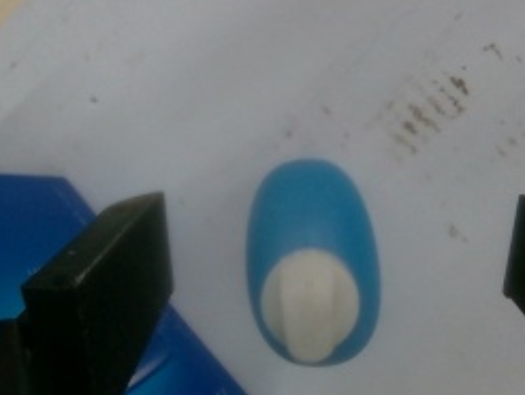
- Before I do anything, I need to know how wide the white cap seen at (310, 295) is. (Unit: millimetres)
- around 33 millimetres
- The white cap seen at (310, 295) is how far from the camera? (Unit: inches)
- around 5.9 inches
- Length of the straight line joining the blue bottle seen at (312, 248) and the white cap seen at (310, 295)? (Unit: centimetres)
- around 1.9 centimetres
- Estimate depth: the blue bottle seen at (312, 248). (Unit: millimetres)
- around 162 millimetres
